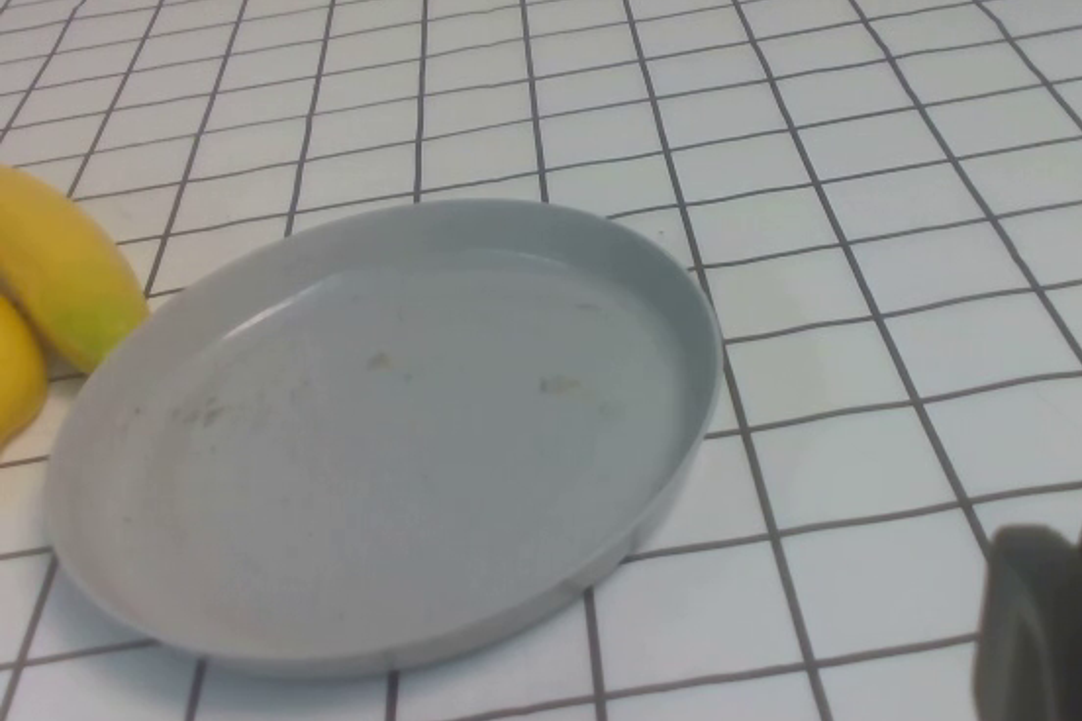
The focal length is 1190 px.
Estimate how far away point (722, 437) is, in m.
0.33
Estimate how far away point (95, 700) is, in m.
0.29
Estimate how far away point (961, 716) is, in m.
0.26
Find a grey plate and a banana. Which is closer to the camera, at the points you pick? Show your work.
Grey plate: pixel (385, 439), depth ≈ 34.7 cm
Banana: pixel (75, 285), depth ≈ 38.5 cm
Depths: 34.7 < 38.5
Answer: grey plate
